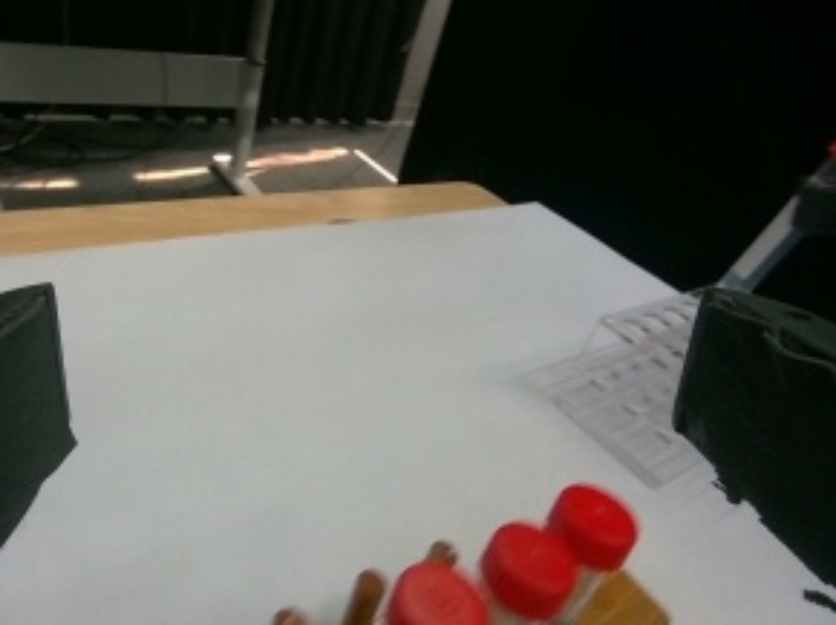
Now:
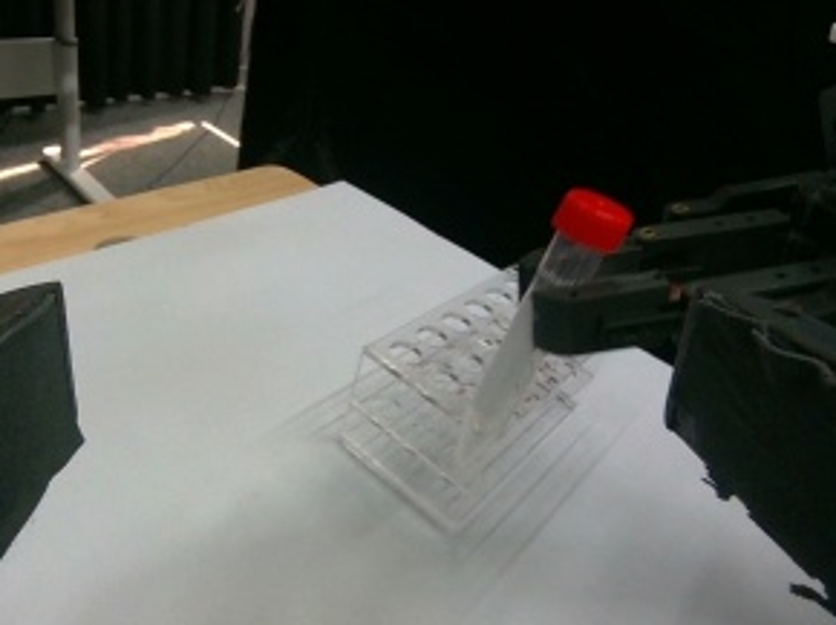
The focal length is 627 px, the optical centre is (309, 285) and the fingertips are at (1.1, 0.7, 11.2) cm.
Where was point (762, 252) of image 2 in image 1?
out of view
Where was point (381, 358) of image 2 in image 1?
[623, 324]
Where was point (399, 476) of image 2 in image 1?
[615, 435]
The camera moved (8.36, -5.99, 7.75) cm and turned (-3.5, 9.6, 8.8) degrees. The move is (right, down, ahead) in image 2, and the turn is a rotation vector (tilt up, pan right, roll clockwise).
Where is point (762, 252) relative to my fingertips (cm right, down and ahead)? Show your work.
Same point in image 1: out of view, so can't triangulate
Depth ≈ 21.7 cm
Right of the camera ≈ 15.9 cm
Down from the camera ≈ -1.2 cm
Offset = (right, down, depth) − fingertips = (15.9, -1.2, 21.7) − (1.1, 0.7, 11.2) = (14.8, -1.9, 10.5) cm
Between the fingers? no
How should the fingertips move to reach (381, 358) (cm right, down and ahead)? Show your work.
Same point in image 1: (623, 324)
Lens distortion: small
With the camera's turn undone = (623, 324) rotated by (3.5, -9.6, -8.8) degrees = (500, 247)
Shift in x = 500 − 381 = 119 px
Pixels from centre = 500 − 309 = 191 px
Depth = (focal length × move right − pixels from centre × move ahead) / shift = (627 × 8.36 − 191 × 7.75) / 119 = (5241.72 − 1480.25) / 119 = 3761.47 / 119 = 31.6 cm
Right of the camera = (x − centre x) × depth / focal length = (381 − 309) × 31.6 / 627 = 3.6 cm
Down from the camera = (y − centre y) × depth / focal length = (358 − 285) × 31.6 / 627 = 3.7 cm
Offset = (right, down, depth) − fingertips = (3.6, 3.7, 31.6) − (1.1, 0.7, 11.2) = (2.5, 3.0, 20.4) cm
Between the fingers? no
